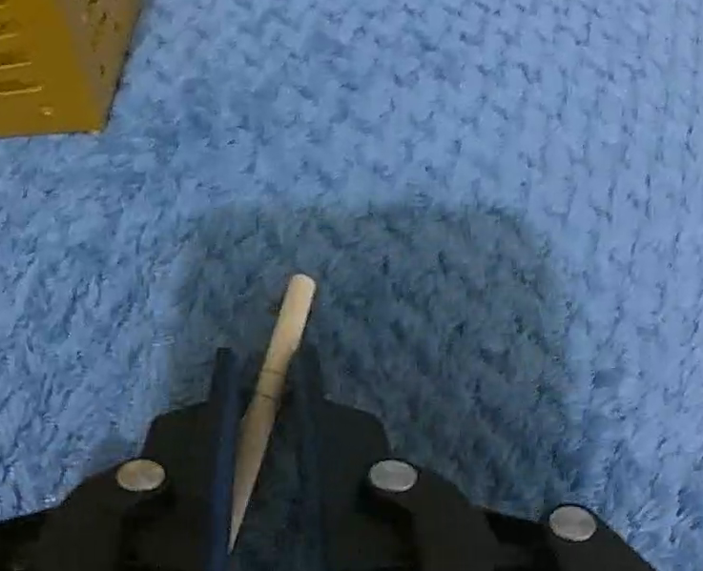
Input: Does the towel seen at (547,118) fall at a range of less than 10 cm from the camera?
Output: No.
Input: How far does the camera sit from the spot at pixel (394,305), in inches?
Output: 6 in.
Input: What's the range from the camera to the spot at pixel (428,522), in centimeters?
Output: 7 cm.
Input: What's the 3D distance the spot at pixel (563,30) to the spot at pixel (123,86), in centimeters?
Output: 16 cm.
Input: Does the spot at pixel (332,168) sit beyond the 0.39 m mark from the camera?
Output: No.
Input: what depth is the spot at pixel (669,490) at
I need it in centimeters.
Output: 12 cm.
